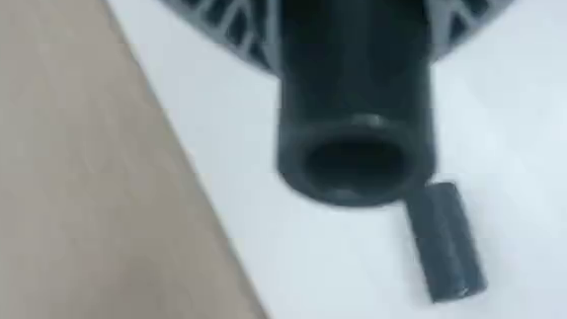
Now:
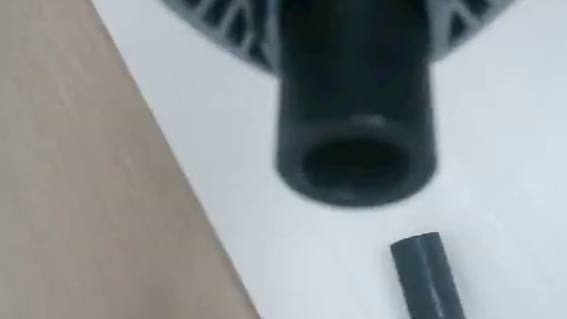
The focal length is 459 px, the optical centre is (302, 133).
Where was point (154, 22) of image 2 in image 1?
[133, 39]
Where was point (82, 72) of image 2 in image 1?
[54, 96]
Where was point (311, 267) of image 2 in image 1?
[303, 301]
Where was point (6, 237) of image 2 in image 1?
out of view
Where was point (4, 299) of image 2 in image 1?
out of view
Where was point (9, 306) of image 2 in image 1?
out of view
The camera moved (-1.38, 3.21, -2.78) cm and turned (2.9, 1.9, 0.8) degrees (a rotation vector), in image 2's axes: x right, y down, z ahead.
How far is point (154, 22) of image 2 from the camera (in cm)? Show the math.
Match in image 1: (133, 39)
Lens distortion: small
With the camera's turn undone = (133, 39) rotated by (-2.9, -1.9, -0.8) degrees = (116, 64)
Parallax in y = 64 - 22 = 42 px
Pixels from centre = 64 - 133 = -69 px
Depth = (focal length * move down - pixels from centre * move ahead) / parallax = (459 * 3.21 - (-69) * (-2.78)) / 42 = (1473.39 - 191.82) / 42 = 1281.57 / 42 = 30.5 cm
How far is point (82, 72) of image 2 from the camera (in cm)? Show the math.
Match in image 1: (54, 96)
Lens distortion: small
With the camera's turn undone = (54, 96) rotated by (-2.9, -1.9, -0.8) degrees = (34, 122)
Parallax in y = 122 - 72 = 50 px
Pixels from centre = 122 - 133 = -11 px
Depth = (focal length * move down - pixels from centre * move ahead) / parallax = (459 * 3.21 - (-11) * (-2.78)) / 50 = (1473.39 - 30.58) / 50 = 1442.81 / 50 = 28.9 cm
